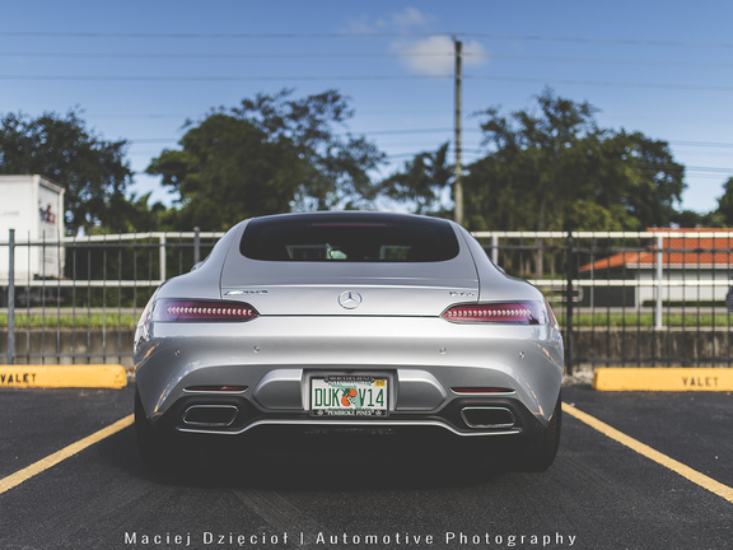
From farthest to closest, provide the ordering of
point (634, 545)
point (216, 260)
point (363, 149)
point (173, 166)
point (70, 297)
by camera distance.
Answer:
point (173, 166), point (363, 149), point (70, 297), point (216, 260), point (634, 545)

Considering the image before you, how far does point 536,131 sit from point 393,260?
93.6ft

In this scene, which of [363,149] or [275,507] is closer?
[275,507]

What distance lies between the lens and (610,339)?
7972mm

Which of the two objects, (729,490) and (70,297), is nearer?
(729,490)

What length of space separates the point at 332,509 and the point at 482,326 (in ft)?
3.46

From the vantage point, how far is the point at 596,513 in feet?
9.45

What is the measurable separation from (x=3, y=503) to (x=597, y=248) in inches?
245

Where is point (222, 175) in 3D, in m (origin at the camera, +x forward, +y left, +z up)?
(34.64, 7.82, 5.40)

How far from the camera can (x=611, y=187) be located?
31.6 metres

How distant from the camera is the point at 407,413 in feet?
9.06

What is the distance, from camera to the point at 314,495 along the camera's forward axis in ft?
10.1

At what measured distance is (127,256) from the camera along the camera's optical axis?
47.5 feet

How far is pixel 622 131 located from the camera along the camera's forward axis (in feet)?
102

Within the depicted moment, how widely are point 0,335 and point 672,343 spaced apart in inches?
338

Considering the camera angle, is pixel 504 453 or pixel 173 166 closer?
pixel 504 453

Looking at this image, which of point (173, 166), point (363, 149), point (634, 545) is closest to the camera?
point (634, 545)

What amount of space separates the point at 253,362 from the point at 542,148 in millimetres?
29526

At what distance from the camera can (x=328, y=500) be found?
299 centimetres

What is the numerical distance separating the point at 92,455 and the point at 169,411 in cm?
137

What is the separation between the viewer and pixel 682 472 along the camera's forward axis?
3576 mm

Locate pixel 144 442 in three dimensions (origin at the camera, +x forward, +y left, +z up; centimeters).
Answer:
(317, 110, -83)

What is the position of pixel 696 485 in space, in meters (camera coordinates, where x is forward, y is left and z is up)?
(3.34, -1.69, -1.08)
